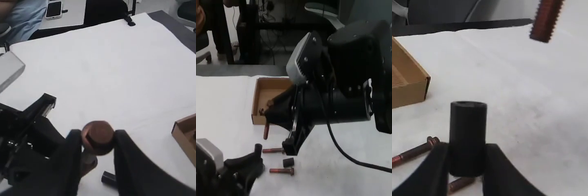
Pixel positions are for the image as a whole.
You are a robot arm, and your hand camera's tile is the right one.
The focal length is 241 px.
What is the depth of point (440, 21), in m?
1.016
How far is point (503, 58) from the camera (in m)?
0.541
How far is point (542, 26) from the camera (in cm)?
9.1
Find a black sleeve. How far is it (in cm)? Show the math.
Location: (468, 123)
Endpoints: (466, 176), (468, 101)
Span in the image = sqrt((468 - 466)**2 + (176 - 101)**2) = 75 px
Actual span ~ 3.5 cm
Depth = focal length * actual span / span in the image = 241 * 3.5 / 75 = 11.2 cm
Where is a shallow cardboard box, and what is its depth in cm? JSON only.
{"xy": [405, 94], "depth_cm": 32.4}
